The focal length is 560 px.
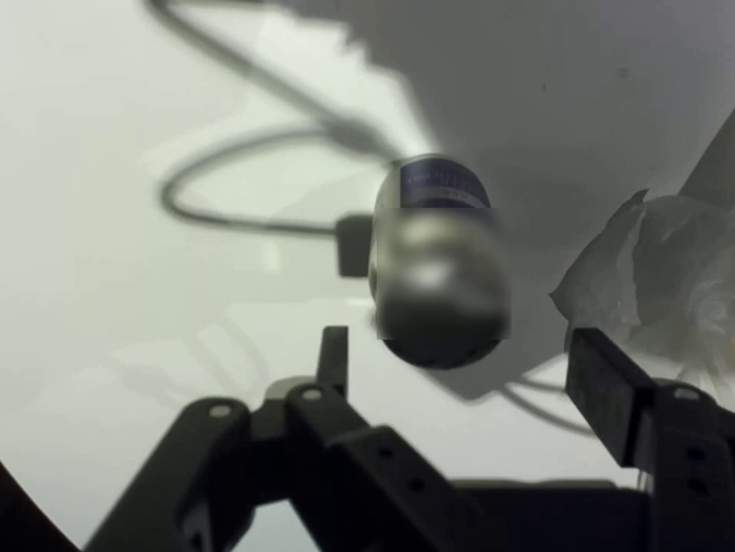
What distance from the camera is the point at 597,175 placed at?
0.747 feet

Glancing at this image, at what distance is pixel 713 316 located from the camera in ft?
0.72

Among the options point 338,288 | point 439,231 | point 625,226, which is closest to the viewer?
point 439,231

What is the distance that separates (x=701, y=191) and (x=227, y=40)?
7.65 inches

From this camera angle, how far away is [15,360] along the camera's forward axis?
0.982 feet

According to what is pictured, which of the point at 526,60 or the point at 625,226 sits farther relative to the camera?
the point at 625,226

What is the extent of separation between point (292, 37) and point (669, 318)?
183 mm

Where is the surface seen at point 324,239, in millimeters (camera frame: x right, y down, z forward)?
(-19, -16, 250)

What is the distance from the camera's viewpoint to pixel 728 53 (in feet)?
0.66

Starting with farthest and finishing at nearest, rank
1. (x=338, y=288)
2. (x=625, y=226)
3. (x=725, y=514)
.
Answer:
(x=338, y=288), (x=625, y=226), (x=725, y=514)

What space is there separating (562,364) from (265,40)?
202mm

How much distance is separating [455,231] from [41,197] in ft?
0.61

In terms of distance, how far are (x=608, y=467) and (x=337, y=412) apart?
261 mm

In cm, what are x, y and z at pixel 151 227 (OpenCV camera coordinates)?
(-9.7, -2.2, 25.2)

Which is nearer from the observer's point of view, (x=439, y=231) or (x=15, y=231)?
(x=439, y=231)

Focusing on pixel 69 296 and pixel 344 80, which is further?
pixel 69 296

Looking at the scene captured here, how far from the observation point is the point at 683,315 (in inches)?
8.76

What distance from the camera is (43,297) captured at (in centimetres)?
27.6

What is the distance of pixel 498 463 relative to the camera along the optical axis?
322 millimetres

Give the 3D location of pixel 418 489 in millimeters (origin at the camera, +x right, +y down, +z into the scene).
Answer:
(8, 33, 86)

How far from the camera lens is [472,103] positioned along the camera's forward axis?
21.5cm

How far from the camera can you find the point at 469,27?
0.20 metres

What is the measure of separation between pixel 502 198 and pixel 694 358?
97mm
